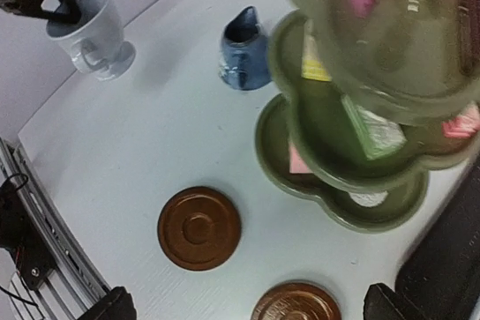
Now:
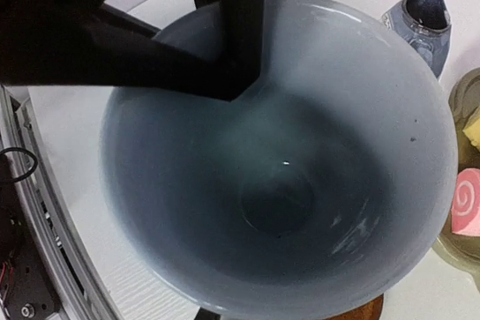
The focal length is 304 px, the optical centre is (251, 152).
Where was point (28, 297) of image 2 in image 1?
[35, 263]
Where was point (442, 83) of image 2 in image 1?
hidden
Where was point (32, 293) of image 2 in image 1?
[37, 260]
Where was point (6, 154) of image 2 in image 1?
[11, 180]
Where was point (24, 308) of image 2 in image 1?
[33, 271]
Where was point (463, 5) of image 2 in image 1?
hidden
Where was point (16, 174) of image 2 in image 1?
[20, 191]
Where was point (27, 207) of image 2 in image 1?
[30, 209]
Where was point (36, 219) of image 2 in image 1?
[36, 215]
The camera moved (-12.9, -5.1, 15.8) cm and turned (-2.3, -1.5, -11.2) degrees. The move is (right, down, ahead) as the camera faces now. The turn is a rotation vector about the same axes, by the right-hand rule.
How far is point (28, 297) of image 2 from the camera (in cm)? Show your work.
Match in image 1: (35, 263)
Lens distortion: too large to triangulate
Depth ≈ 21.5 cm
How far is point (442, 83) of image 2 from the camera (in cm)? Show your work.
Match in image 1: hidden, so can't triangulate
Depth ≈ 29.1 cm
